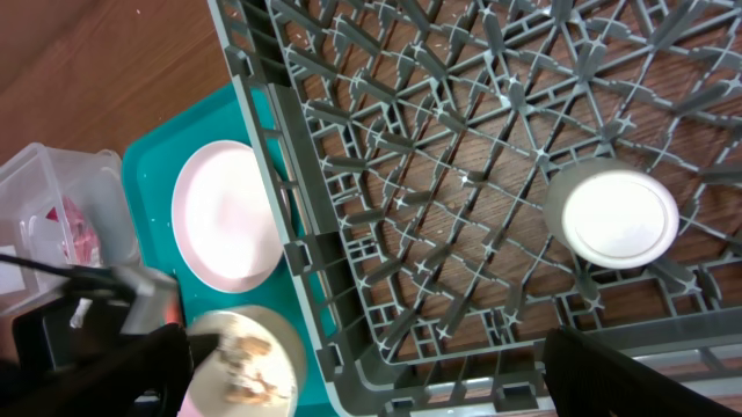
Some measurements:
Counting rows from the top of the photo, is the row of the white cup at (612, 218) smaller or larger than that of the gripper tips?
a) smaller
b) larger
a
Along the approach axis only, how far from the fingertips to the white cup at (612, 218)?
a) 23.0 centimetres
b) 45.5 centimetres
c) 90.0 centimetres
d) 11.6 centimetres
d
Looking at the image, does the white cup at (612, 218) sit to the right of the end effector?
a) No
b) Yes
b
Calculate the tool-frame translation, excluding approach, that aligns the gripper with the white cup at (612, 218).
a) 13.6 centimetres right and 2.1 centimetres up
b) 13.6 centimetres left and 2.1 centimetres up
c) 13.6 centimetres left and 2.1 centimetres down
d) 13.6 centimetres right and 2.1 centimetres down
d
